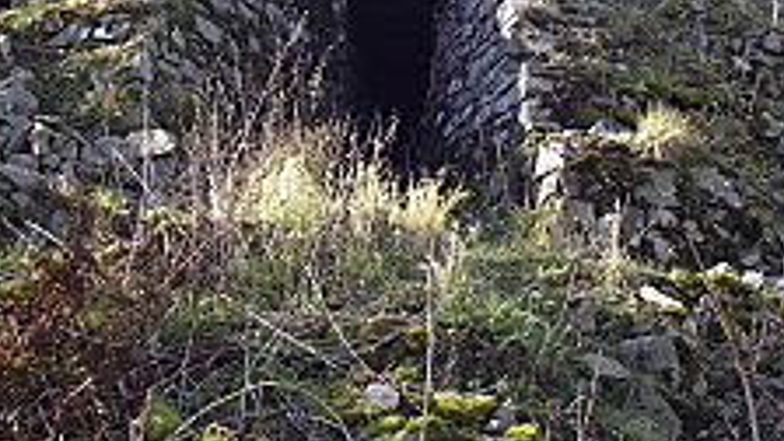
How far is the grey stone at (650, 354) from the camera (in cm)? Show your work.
Endpoints: (621, 352), (678, 352)
Real span ≈ 21.3 cm
Span in pixels = 678 − 621 = 57 px
Focal length ≈ 1170 px
Depth = focal length × real span / span in pixels = 1170 × 21.3 / 57 = 437.2 cm
